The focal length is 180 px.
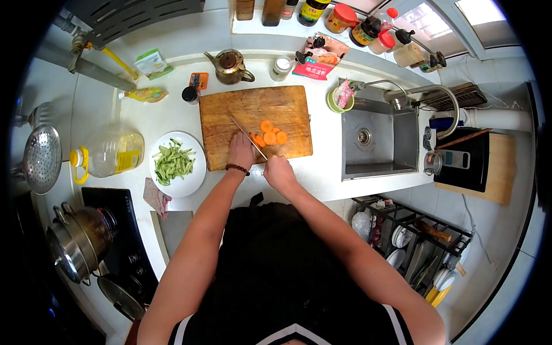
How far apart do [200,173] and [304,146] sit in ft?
1.297

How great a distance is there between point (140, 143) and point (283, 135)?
558 mm

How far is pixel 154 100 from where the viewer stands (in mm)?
502

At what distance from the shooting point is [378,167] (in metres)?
0.991

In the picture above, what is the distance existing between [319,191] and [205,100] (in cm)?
56.8

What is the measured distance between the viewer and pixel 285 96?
2.011 ft

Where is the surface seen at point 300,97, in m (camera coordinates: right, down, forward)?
(0.074, -0.266, 0.618)

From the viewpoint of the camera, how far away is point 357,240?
0.329 meters

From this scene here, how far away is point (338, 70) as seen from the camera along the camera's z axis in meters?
0.647

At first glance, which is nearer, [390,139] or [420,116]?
[420,116]

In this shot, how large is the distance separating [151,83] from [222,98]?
1.077ft

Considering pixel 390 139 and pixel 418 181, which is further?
pixel 390 139

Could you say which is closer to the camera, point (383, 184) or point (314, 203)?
point (314, 203)

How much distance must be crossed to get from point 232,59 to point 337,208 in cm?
155.2

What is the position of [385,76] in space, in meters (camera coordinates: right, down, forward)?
(0.515, -0.452, 0.667)

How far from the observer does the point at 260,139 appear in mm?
599

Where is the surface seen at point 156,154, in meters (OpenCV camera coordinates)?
(-0.466, -0.051, 0.548)

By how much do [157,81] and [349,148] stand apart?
101.1 centimetres

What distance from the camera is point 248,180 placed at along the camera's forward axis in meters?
0.684

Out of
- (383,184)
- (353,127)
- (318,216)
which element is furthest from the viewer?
(353,127)

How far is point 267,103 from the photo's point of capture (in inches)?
23.84

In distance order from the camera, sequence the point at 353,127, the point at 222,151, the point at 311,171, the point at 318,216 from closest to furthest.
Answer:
1. the point at 318,216
2. the point at 222,151
3. the point at 311,171
4. the point at 353,127

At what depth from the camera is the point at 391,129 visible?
3.293 ft
